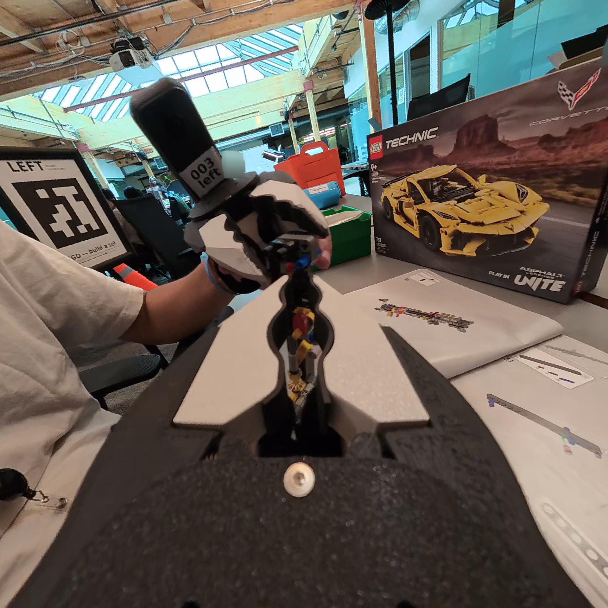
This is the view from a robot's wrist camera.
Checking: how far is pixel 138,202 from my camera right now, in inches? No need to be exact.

54in.

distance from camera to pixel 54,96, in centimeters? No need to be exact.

489cm.

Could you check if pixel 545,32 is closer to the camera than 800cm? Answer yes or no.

Yes.

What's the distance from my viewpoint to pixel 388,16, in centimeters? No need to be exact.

222cm.

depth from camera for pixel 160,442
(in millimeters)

60mm.

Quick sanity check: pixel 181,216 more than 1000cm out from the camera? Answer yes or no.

No.

